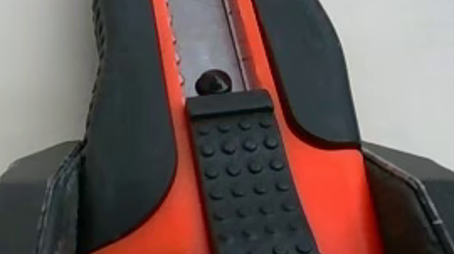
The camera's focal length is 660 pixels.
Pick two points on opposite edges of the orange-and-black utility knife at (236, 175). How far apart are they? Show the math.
Real size ≈ 3.5 cm
Opposite edges: (83, 175), (365, 175)
Size in pixels = 365 - 83 = 282 px
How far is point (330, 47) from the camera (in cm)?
9.1
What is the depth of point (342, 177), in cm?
8.1
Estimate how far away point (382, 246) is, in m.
0.077
